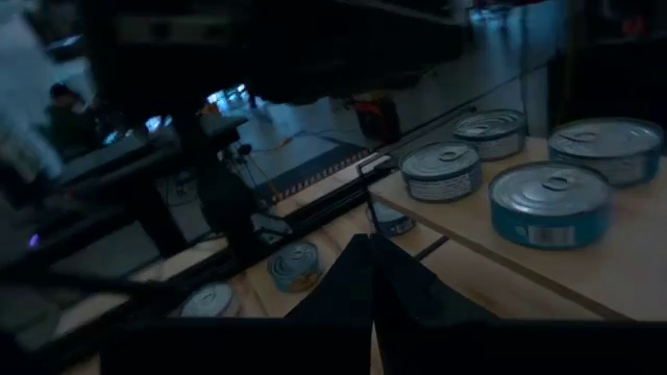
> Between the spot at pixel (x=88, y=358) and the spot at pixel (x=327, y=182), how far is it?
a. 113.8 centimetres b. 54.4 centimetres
b. 54.4 centimetres
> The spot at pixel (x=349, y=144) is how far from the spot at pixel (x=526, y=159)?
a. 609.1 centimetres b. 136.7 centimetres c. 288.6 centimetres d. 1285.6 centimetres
c. 288.6 centimetres
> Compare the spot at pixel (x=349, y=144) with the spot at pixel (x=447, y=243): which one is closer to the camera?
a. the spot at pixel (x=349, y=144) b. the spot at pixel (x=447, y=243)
b. the spot at pixel (x=447, y=243)
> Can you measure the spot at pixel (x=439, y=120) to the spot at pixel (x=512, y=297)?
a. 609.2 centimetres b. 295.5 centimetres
b. 295.5 centimetres
